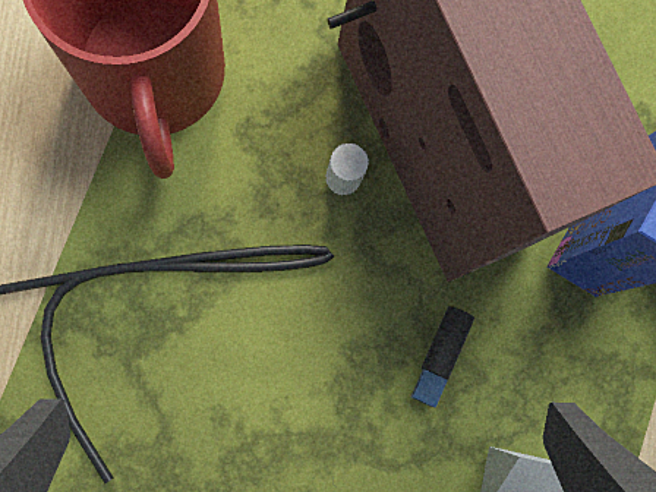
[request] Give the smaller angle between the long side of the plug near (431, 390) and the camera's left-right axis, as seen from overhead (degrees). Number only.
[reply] 65
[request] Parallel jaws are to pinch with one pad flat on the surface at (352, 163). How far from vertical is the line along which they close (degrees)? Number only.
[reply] 0
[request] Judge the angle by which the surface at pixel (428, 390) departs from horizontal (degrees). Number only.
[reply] 0
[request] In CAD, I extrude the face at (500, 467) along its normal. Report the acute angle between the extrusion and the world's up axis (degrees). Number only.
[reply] 90
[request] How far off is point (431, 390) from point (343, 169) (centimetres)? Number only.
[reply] 13
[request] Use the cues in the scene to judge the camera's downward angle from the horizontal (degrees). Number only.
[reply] 78
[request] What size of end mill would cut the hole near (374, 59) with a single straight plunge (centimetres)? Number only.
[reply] 4
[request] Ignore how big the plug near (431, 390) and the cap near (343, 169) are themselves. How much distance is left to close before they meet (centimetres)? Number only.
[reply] 8
